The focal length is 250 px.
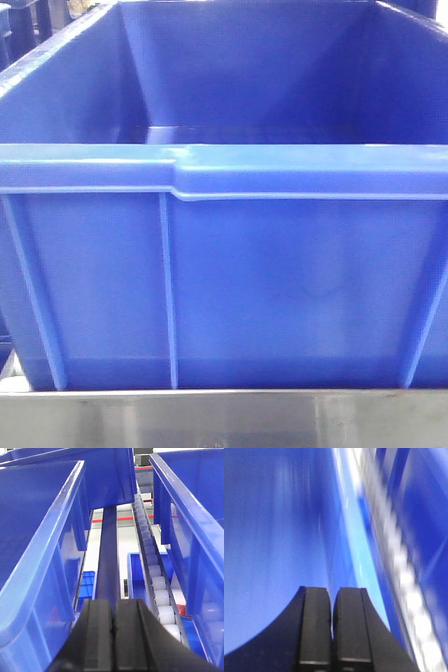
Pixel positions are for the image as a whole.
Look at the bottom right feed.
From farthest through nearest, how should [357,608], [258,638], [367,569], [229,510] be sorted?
[229,510]
[367,569]
[357,608]
[258,638]

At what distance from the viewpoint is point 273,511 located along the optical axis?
17.08 inches

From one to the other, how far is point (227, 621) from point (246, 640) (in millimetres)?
37

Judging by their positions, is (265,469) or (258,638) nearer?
(258,638)

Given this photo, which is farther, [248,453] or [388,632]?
[248,453]

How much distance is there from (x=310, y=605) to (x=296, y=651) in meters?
0.03

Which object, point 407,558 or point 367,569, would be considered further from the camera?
point 407,558

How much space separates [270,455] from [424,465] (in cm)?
30.2

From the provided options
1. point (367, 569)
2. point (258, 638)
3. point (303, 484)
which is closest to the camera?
point (258, 638)

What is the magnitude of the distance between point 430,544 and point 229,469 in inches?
15.19

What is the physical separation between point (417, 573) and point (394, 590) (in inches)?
1.69

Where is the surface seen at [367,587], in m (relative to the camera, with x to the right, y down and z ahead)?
(0.024, 0.021, 0.197)

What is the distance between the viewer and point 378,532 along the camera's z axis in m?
0.47

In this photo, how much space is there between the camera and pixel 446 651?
1.094 feet

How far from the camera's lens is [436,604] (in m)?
0.35

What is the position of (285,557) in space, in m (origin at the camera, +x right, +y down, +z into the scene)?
(-0.076, -0.004, 0.383)

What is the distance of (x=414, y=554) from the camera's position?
40.8 cm

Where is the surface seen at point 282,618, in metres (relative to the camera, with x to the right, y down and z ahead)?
(-0.019, 0.021, 0.093)

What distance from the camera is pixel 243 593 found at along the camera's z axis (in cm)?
34.3

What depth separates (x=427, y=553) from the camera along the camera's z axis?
360 millimetres

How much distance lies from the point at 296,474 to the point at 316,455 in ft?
0.21

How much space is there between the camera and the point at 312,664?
77 mm

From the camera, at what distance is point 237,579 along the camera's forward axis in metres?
0.35
